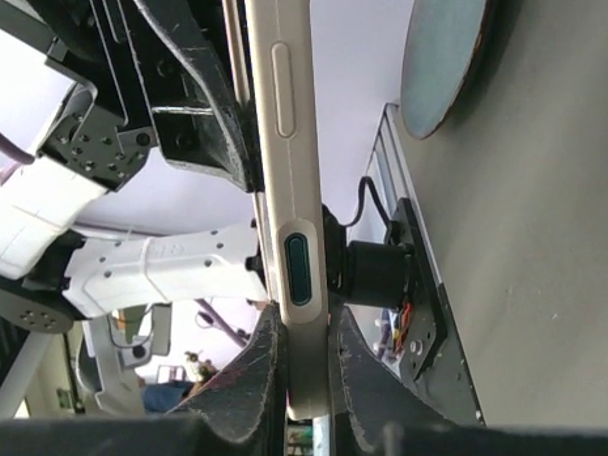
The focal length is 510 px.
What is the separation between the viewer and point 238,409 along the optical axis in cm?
7.7

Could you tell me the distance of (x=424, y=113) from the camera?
488 millimetres

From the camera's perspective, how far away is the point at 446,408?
0.387m

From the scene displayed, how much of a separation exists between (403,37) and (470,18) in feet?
0.823

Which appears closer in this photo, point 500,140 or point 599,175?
point 599,175

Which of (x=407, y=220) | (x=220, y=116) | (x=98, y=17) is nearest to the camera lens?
(x=220, y=116)

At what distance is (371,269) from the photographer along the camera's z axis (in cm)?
47.3

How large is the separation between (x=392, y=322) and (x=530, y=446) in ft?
1.660

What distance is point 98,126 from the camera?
0.314m

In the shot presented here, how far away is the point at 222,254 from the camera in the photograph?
18.07 inches

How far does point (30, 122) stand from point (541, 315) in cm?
70.2

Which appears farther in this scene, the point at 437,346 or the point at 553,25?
the point at 437,346

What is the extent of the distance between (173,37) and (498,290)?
255 mm

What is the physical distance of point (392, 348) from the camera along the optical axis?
0.520 m

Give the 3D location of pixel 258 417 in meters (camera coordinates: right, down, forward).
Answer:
(-0.006, 0.027, 0.072)

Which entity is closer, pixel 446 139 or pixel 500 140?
pixel 500 140

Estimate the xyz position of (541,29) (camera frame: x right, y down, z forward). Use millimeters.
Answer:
(152, -127, 323)

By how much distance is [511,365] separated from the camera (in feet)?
0.998

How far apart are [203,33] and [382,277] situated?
0.329m

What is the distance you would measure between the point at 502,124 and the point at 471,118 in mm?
61

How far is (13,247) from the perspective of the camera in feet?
1.424

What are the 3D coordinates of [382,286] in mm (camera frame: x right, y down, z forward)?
(73, 55, 474)

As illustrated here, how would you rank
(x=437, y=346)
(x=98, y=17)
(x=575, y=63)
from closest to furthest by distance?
1. (x=98, y=17)
2. (x=575, y=63)
3. (x=437, y=346)
